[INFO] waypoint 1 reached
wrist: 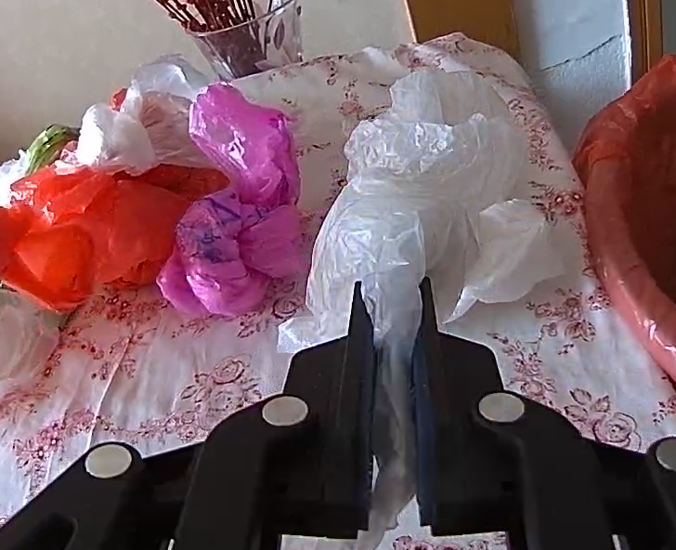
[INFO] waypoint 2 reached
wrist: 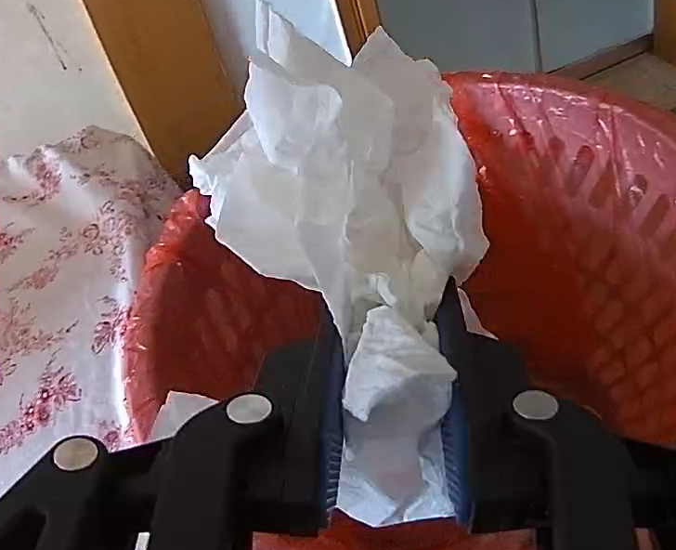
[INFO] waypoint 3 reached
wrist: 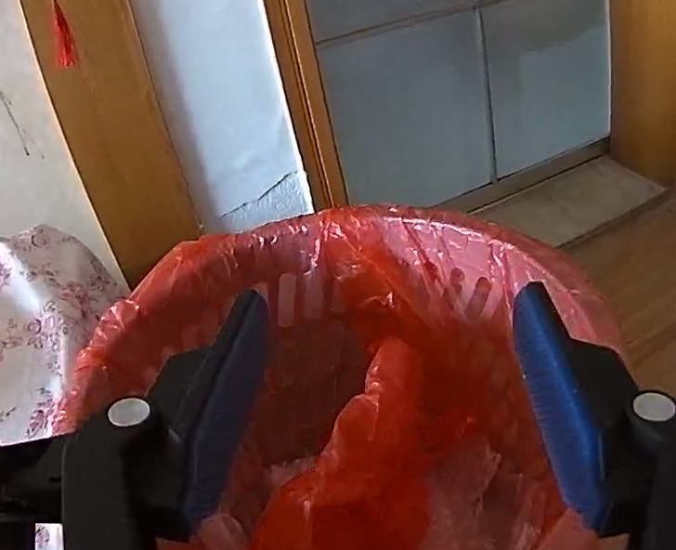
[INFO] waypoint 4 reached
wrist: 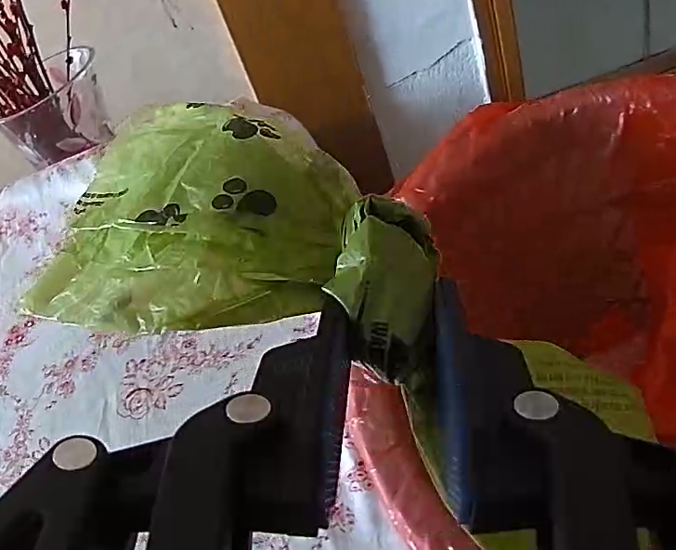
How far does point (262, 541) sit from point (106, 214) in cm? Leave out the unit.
13.5
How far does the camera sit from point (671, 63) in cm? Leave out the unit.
124.2
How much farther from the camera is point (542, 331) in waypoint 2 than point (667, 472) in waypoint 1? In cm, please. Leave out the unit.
33.5
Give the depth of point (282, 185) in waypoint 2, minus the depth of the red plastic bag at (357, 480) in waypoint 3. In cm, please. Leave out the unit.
-14.7
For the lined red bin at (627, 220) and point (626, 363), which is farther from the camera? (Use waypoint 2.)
point (626, 363)
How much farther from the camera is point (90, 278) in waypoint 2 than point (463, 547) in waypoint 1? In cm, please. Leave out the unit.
12.2
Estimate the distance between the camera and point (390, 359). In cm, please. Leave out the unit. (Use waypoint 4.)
11.5
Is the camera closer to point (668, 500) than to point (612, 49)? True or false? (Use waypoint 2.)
True.
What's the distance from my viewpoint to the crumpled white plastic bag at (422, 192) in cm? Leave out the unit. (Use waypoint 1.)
14.4
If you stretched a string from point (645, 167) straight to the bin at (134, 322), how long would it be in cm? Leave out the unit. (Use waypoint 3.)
153.8
